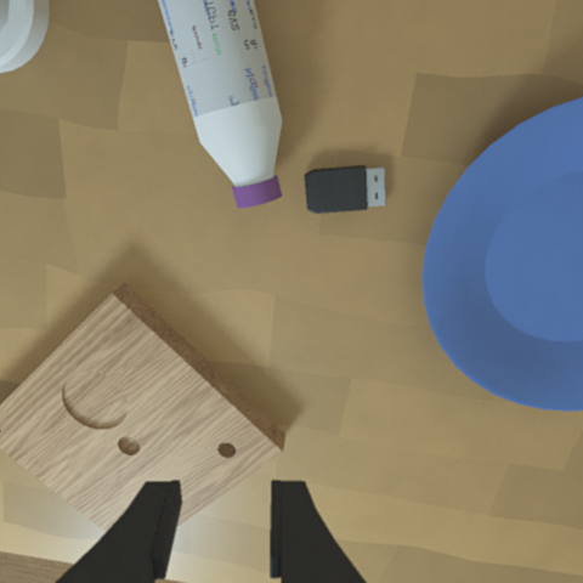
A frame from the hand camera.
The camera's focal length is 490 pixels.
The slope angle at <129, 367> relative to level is 0°.
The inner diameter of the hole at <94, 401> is 54 millimetres.
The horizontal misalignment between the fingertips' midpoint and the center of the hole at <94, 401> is 224 millimetres.
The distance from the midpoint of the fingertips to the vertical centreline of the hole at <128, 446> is 240 millimetres.
